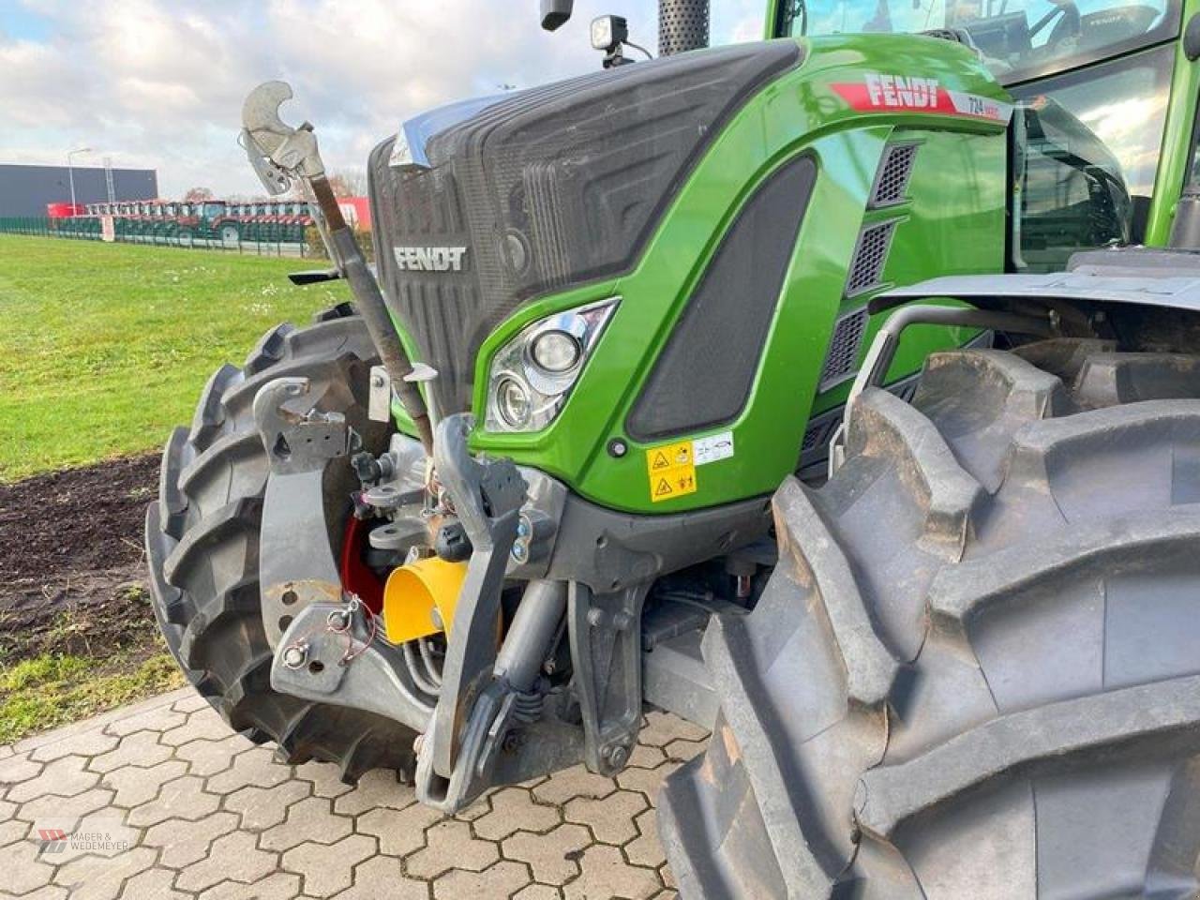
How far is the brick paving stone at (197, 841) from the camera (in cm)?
304.7
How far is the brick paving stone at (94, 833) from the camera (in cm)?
307.0
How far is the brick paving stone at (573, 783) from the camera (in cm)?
325.4
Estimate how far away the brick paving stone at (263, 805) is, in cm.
319.3
